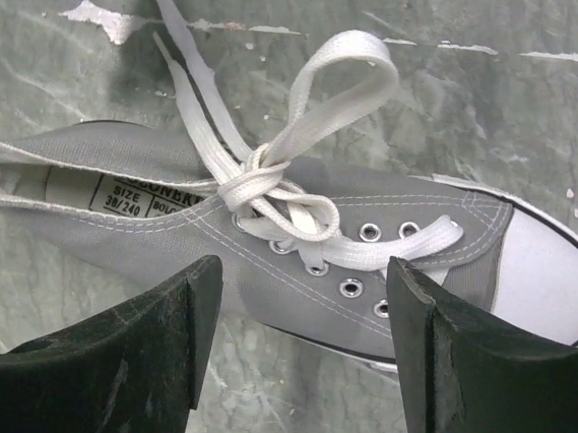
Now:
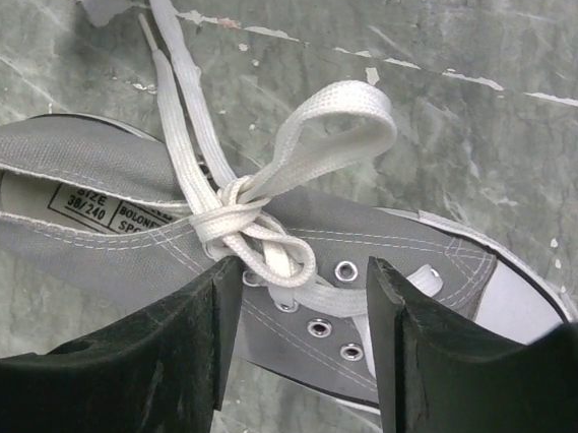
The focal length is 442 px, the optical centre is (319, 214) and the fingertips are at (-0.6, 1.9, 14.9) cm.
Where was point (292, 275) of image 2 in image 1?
[319, 233]
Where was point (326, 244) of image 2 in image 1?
[348, 209]
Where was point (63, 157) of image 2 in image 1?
[100, 150]
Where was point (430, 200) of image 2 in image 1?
[442, 166]
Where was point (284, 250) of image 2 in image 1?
[309, 212]
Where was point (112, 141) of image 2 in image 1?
[141, 135]
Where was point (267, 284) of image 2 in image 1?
[297, 245]
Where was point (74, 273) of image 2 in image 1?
[118, 259]
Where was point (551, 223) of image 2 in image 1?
[563, 174]
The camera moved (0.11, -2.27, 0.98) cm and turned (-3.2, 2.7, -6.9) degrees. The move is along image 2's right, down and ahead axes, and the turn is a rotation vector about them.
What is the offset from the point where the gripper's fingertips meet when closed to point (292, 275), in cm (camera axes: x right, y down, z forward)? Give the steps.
Same point in image 1: (319, 233)
Lens distortion: small
Corrected for the turn = (319, 233) rotated by (3.2, -2.7, 6.9) degrees = (297, 207)
Disparity in y = 207 - 275 = -68 px
Pixels from centre = 207 - 214 = -7 px
Depth = (focal length * move down - pixels from centre * move ahead) / disparity = (442 * (-2.27) - (-7) * 0.98) / (-68) = (-1003.34 - (-6.86)) / (-68) = -996.48 / (-68) = 14.7 cm
Right of the camera = (x - centre x) * depth / focal length = (292 - 319) * 14.7 / 442 = -0.9 cm
Down from the camera = (y - centre y) * depth / focal length = (275 - 214) * 14.7 / 442 = 2.0 cm
Offset = (right, down, depth) - fingertips = (-0.9, 2.0, 14.7) - (-0.6, 1.9, 14.9) = (-0.3, 0.1, -0.2) cm
Between the fingers? yes
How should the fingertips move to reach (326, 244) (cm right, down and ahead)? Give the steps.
Same point in image 1: (348, 209)
Lens distortion: small
Corrected for the turn = (348, 209) rotated by (3.2, -2.7, 6.9) degrees = (329, 187)
Disparity in y = 187 - 244 = -57 px
Pixels from centre = 187 - 214 = -27 px
Depth = (focal length * move down - pixels from centre * move ahead) / disparity = (442 * (-2.27) - (-27) * 0.98) / (-57) = (-1003.34 - (-26.46)) / (-57) = -976.88 / (-57) = 17.1 cm
Right of the camera = (x - centre x) * depth / focal length = (326 - 319) * 17.1 / 442 = 0.3 cm
Down from the camera = (y - centre y) * depth / focal length = (244 - 214) * 17.1 / 442 = 1.2 cm
Offset = (right, down, depth) - fingertips = (0.3, 1.2, 17.1) - (-0.6, 1.9, 14.9) = (0.9, -0.7, 2.2) cm
Between the fingers? no
